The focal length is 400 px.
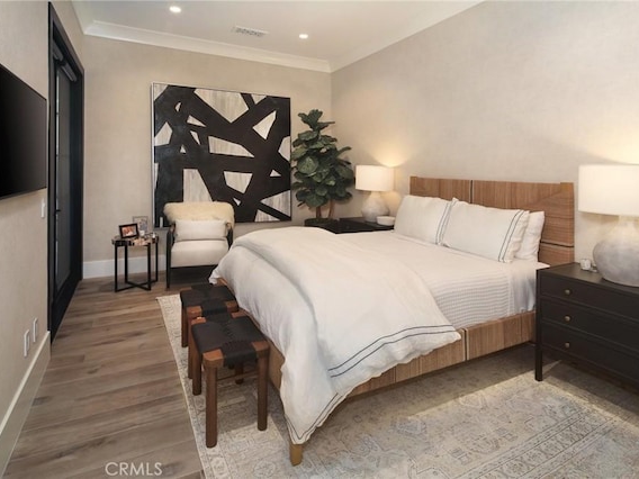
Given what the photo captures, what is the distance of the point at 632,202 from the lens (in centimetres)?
212

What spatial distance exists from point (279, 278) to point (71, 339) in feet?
6.29

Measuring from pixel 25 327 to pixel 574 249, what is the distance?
11.6ft

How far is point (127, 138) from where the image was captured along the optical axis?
15.7 feet

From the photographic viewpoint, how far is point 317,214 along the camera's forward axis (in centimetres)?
585

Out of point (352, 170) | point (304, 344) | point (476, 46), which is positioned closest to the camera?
point (304, 344)

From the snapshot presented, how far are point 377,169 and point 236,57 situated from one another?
97.6 inches

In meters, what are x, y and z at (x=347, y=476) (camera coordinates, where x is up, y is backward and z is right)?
(-1.02, -1.71, 0.12)

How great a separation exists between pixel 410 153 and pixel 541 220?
5.99 ft

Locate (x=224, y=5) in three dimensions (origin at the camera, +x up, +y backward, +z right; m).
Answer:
(2.31, -3.90, -0.94)

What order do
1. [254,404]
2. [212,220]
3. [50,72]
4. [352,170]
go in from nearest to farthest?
[254,404] < [50,72] < [212,220] < [352,170]

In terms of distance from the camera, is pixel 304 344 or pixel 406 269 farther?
pixel 406 269

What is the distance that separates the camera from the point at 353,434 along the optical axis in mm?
1983

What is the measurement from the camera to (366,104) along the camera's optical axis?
5.15 metres

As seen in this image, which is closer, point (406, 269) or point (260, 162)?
point (406, 269)

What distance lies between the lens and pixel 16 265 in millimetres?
2001

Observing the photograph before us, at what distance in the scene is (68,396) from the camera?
2.27 metres

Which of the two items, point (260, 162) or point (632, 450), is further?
point (260, 162)

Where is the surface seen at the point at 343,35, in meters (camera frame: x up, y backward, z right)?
(2.42, -4.69, 0.29)

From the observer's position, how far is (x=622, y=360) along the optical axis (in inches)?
83.2

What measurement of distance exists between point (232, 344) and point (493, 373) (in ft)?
5.75

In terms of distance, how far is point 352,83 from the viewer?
17.7ft

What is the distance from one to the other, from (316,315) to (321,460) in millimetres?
656
